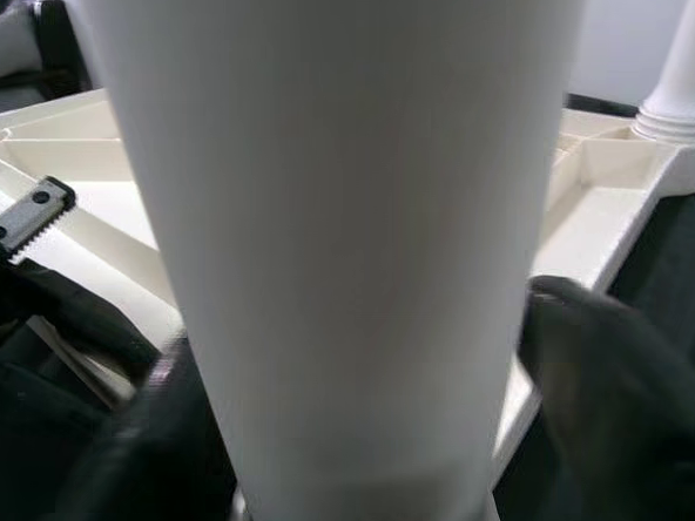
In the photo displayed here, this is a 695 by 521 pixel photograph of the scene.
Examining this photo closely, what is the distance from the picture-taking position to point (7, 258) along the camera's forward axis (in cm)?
17.5

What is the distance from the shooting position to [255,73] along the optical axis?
4.0 cm

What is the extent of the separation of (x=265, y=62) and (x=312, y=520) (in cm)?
5.4

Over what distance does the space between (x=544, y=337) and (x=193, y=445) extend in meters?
0.05

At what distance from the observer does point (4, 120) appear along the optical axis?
40.4 cm

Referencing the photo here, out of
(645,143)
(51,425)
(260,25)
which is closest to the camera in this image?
(260,25)

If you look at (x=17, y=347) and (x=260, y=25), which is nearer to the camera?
(x=260, y=25)

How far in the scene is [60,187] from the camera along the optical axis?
18.5cm

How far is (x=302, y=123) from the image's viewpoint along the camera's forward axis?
0.04m

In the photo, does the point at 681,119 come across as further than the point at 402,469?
Yes

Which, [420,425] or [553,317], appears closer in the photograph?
[420,425]

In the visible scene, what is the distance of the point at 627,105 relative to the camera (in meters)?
0.42

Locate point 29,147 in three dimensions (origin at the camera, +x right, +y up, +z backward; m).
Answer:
(-0.240, 0.086, -0.362)

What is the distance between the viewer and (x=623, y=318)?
0.225 ft

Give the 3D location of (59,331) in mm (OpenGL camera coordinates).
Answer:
(-109, -27, -181)

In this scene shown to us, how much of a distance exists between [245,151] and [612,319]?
0.188ft

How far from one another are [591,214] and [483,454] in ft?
1.07

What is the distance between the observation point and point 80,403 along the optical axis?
0.17 metres

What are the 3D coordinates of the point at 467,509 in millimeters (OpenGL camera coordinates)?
(16, -34, -64)

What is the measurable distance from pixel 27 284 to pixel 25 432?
2.10 inches

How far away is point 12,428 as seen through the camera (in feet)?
0.52

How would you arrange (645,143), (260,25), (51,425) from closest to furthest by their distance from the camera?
1. (260,25)
2. (51,425)
3. (645,143)
